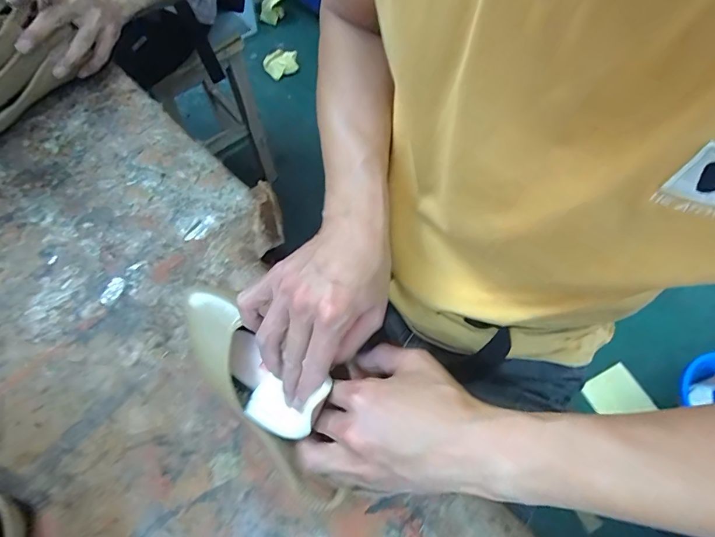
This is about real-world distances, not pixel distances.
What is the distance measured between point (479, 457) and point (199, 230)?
34.3 centimetres

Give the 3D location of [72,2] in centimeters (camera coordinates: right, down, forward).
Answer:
(-34.2, -32.0, 50.1)

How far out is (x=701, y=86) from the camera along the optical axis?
173 mm

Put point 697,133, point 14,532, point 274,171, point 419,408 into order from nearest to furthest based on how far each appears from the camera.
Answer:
point 697,133 < point 419,408 < point 14,532 < point 274,171

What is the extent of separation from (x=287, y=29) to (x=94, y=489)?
178.7cm

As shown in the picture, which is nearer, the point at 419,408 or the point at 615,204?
the point at 615,204

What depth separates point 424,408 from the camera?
0.920 ft

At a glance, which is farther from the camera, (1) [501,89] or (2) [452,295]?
(2) [452,295]

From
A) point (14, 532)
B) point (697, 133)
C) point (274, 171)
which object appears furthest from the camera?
point (274, 171)

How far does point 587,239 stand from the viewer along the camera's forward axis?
0.26m

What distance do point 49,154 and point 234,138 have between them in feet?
2.23

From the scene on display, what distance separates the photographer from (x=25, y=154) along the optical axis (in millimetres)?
497

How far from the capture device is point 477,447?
0.26 metres

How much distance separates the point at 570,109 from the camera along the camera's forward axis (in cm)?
21.6

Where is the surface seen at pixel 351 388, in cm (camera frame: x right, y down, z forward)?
(-0.4, 8.5, 29.4)

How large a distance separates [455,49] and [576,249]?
0.14 m

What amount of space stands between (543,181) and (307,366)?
208 millimetres

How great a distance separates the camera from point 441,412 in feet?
0.91

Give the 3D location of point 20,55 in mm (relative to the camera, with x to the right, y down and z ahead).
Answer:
(-379, -239, 469)

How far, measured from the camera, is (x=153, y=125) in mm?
516

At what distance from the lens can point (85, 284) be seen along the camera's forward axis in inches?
16.36

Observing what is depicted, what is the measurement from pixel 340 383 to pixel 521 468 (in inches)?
5.18

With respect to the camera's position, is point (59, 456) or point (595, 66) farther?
point (59, 456)
